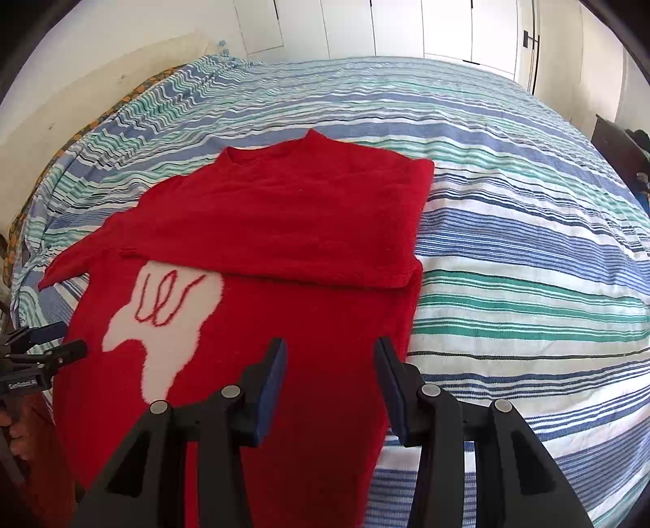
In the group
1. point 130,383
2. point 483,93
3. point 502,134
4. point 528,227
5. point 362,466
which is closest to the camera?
point 362,466

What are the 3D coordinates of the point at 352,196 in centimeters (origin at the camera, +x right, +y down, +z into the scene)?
(2.2, -7.3, 21.5)

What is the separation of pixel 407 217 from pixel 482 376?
4.99 inches

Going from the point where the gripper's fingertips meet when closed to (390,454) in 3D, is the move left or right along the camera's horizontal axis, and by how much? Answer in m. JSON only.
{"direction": "right", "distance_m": 0.030}

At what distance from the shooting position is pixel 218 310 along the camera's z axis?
0.161 meters

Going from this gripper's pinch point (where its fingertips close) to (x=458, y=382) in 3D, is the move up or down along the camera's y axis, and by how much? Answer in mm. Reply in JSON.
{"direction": "down", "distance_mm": 21}

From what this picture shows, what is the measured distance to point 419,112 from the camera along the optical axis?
0.331 meters

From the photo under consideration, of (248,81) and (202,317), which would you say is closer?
(202,317)

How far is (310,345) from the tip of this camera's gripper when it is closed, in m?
0.015

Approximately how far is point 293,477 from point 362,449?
1.54 inches

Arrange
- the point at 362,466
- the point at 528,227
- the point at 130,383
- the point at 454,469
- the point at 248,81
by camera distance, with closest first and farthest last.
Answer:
the point at 454,469 < the point at 362,466 < the point at 130,383 < the point at 528,227 < the point at 248,81

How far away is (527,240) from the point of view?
0.162m

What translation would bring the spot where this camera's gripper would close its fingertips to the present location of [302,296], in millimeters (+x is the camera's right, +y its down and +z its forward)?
(-18, -25, 30)

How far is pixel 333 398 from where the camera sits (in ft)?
0.397

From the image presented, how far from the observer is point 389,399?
0.084 m

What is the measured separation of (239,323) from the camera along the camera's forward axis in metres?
0.152

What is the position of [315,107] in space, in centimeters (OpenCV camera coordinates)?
(-2.5, -33.0, 40.3)

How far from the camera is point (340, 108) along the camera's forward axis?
1.239ft

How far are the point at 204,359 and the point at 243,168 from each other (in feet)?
0.790

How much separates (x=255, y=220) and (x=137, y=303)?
0.439 ft

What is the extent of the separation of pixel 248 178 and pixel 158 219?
126 millimetres

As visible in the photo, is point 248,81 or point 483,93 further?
point 248,81

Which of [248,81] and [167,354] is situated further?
[248,81]

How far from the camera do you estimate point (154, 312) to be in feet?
0.546

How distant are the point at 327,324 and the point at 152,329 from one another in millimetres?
136

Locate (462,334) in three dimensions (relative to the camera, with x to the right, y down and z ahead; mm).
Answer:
(81, 34, 132)

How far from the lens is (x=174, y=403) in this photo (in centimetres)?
12.0
